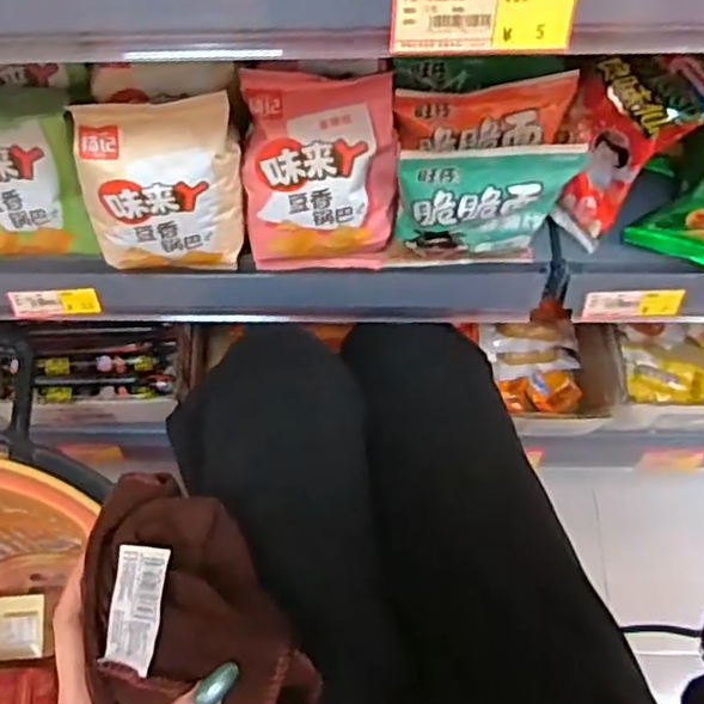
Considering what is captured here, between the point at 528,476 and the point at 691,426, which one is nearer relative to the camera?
the point at 528,476

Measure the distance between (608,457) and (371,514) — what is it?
1.369 ft

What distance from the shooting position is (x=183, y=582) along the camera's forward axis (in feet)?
1.07

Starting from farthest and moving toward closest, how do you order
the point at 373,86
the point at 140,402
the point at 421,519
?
the point at 140,402
the point at 421,519
the point at 373,86

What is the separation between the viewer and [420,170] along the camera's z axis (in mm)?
433

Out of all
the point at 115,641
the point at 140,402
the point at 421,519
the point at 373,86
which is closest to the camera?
the point at 115,641

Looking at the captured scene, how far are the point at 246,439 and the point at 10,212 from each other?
21.6cm

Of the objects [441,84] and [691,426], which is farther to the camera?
[691,426]

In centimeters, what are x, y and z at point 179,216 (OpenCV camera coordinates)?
(-10.5, -8.2, 43.0)

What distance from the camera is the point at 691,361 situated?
825 millimetres

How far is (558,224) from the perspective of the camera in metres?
0.54

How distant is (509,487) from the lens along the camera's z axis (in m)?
0.53

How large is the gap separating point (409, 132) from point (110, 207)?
188 millimetres

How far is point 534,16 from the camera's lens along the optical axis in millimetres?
290

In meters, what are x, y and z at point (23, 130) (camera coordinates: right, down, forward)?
(-0.196, -0.132, 0.414)

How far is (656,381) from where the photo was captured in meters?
0.81

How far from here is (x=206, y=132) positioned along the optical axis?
1.330 ft

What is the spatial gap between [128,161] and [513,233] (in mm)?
247

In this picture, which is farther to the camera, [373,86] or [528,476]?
[528,476]

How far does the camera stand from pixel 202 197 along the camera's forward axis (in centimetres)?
42.3

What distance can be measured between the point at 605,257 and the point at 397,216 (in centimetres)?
15.9

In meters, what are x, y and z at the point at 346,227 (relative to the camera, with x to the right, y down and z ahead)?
(-0.005, -0.080, 0.472)

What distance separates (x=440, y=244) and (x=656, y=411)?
0.37 meters
